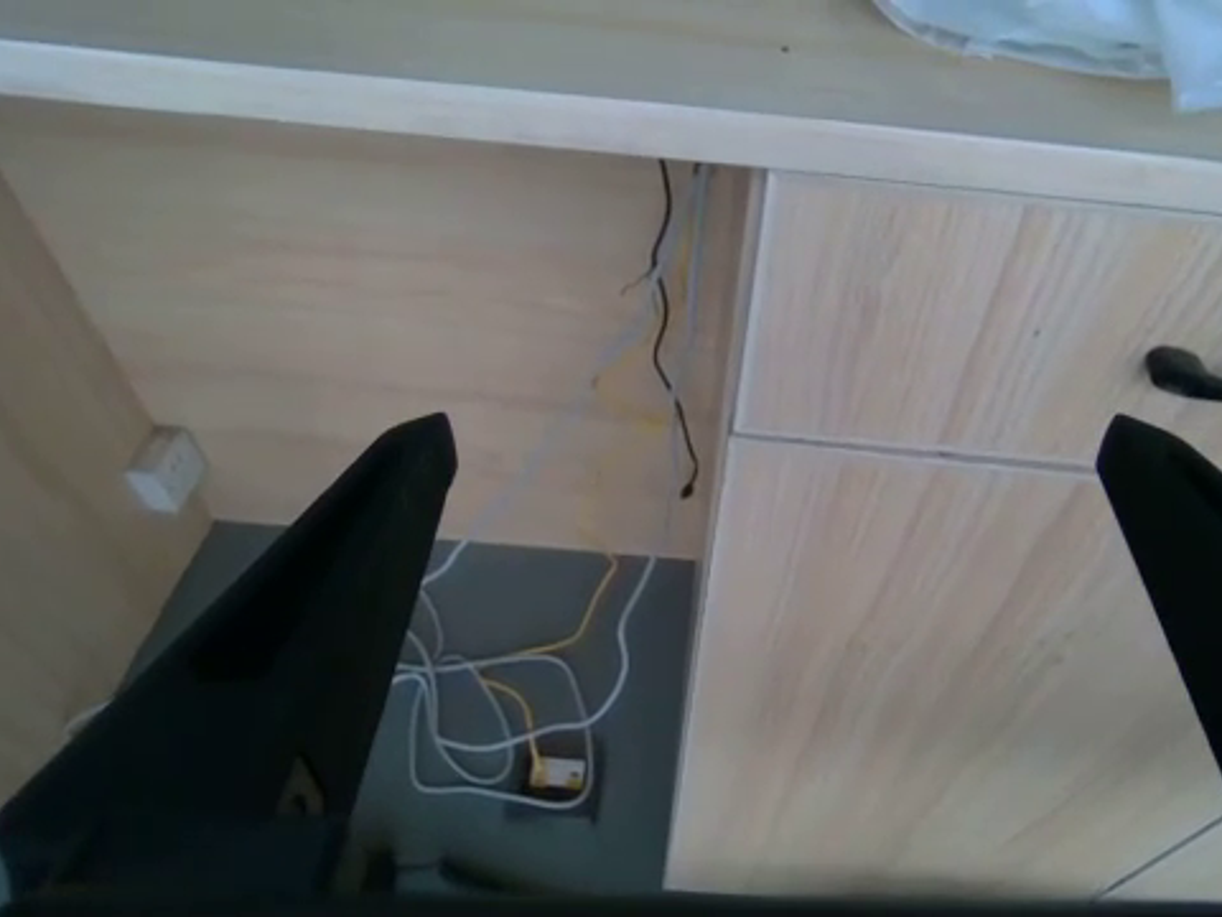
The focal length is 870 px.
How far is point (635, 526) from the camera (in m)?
1.251
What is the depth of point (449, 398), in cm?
106.6
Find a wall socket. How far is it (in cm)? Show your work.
Pixel: (166, 472)
Edge pixels: (143, 501), (192, 436)
Span in pixels = √((192 - 143)² + (501 - 436)²) = 81 px
Physical span ≈ 9.9 cm
Depth = focal length × physical span / span in pixels = 870 × 9.9 / 81 = 106.3 cm
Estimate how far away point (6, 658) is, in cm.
92.4
